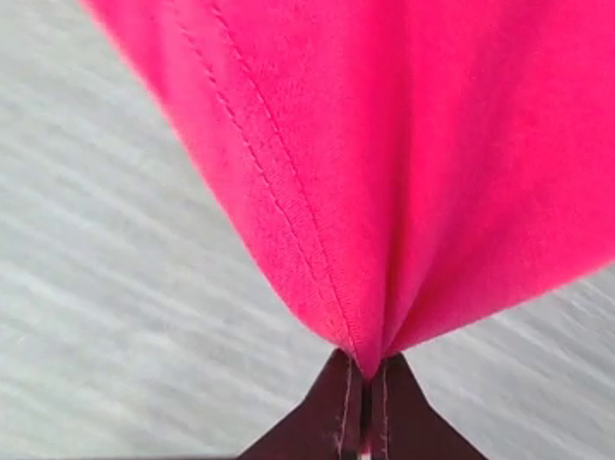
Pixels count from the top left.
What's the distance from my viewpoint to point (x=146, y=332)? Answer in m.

0.195 metres

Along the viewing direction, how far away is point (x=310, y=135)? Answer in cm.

14.5 centimetres

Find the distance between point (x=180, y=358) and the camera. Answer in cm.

20.0 centimetres

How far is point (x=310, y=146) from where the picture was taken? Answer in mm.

146 millimetres

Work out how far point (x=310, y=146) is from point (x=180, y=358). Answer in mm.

86 millimetres

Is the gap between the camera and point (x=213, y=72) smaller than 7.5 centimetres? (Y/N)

N

